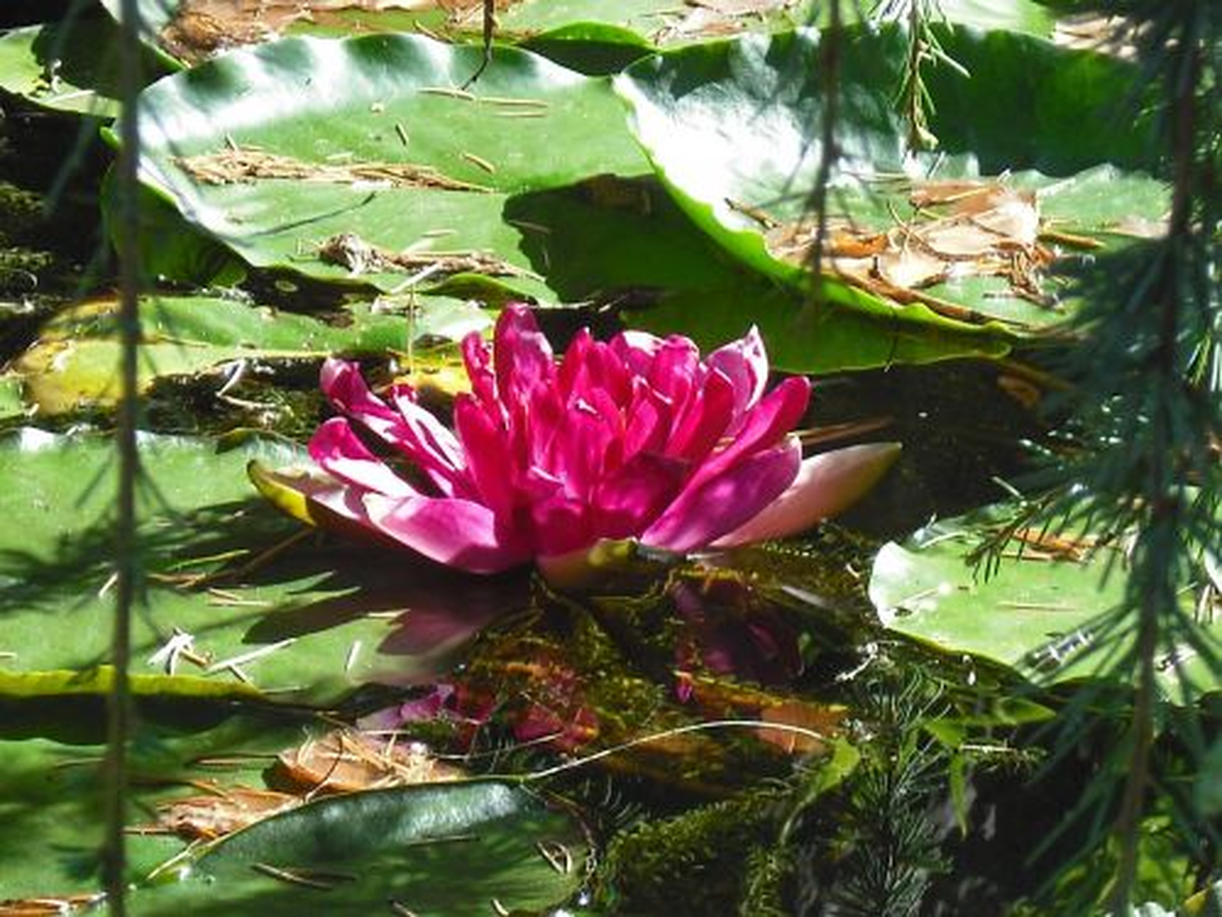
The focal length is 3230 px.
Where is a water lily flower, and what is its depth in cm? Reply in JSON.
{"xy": [580, 453], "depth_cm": 65.8}
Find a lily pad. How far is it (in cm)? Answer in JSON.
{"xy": [414, 167], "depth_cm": 84.1}
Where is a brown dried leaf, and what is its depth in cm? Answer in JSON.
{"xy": [314, 169], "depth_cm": 83.1}
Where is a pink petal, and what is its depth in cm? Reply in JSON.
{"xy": [817, 492], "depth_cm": 68.1}
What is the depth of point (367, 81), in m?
0.855
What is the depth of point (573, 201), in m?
0.832
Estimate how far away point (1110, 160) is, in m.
0.844
